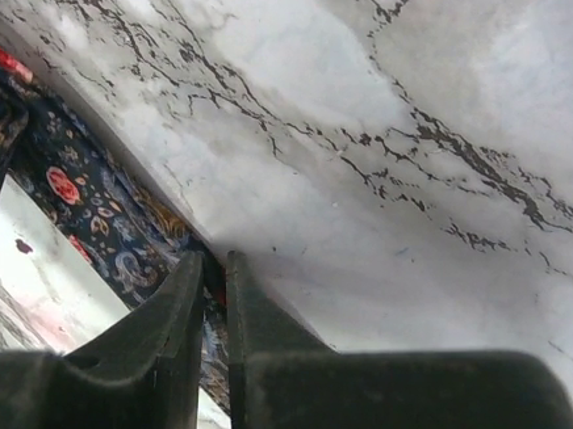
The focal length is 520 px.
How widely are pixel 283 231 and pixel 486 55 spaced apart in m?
0.07

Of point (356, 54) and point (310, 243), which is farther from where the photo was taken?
point (310, 243)

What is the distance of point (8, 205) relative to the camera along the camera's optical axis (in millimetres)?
187

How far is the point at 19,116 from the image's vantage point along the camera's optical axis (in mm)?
132

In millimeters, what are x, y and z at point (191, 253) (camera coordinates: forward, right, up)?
(140, -26, -11)

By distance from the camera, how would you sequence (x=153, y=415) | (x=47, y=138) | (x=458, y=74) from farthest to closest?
1. (x=47, y=138)
2. (x=458, y=74)
3. (x=153, y=415)

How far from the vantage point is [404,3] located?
0.301 ft

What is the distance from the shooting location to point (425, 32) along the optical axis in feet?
0.31

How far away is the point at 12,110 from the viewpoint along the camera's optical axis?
0.13 m

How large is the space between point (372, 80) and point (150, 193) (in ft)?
0.25

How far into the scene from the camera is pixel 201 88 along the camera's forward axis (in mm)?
120

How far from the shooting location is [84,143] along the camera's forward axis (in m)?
0.14

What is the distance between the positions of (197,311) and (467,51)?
0.08 meters

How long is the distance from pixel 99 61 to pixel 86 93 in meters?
0.01

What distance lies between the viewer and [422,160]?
4.28 inches

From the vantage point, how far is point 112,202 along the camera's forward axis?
0.15 metres

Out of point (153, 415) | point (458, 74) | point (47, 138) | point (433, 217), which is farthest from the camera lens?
point (47, 138)

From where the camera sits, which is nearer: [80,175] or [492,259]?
[492,259]

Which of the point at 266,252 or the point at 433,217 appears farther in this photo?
the point at 266,252

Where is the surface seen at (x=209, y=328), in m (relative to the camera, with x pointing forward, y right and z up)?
(0.166, -0.025, -0.037)

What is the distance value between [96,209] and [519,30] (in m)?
0.12

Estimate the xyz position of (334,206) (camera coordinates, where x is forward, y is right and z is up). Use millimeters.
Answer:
(125, 11, 2)
